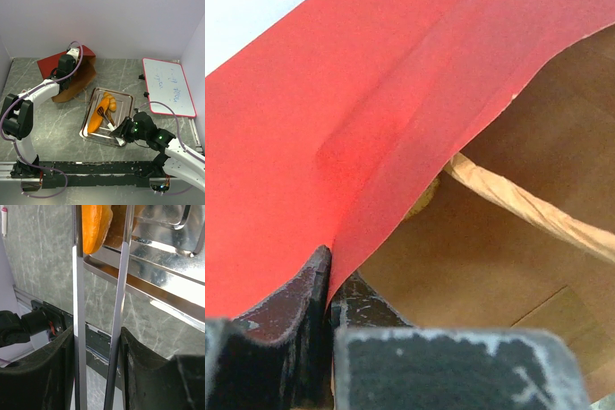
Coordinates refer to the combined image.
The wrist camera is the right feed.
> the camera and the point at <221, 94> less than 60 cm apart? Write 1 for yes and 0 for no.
1
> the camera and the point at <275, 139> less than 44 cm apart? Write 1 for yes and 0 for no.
1
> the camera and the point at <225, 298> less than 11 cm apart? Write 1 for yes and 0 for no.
0
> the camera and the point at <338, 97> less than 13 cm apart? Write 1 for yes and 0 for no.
0
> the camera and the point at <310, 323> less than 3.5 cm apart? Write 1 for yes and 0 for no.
0
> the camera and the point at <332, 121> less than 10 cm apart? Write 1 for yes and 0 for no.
0
